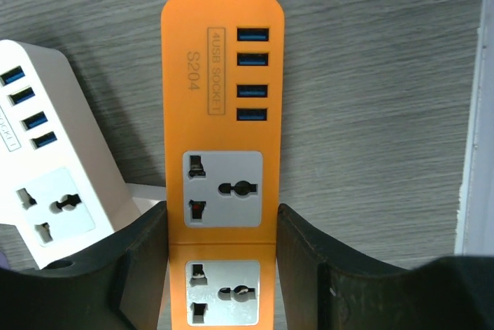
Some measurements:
How long is a straight line from the fingertips to the orange power strip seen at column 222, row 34 in mm? Just the number.
78
